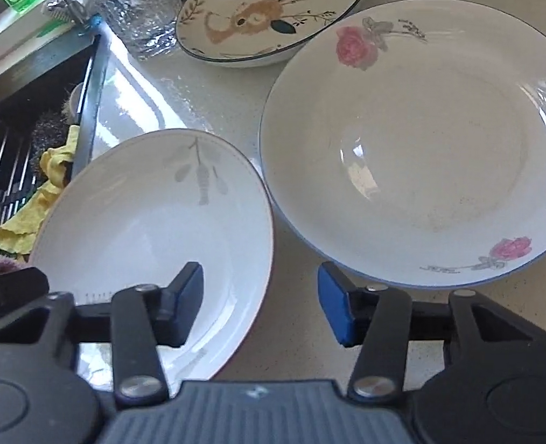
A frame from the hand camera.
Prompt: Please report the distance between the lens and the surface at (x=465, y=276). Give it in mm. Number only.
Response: 163

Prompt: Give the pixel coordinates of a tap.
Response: Not found

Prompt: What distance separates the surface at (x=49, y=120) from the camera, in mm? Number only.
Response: 478

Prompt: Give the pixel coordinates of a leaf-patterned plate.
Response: (x=274, y=4)

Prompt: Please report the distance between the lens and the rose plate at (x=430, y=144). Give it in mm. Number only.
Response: 220

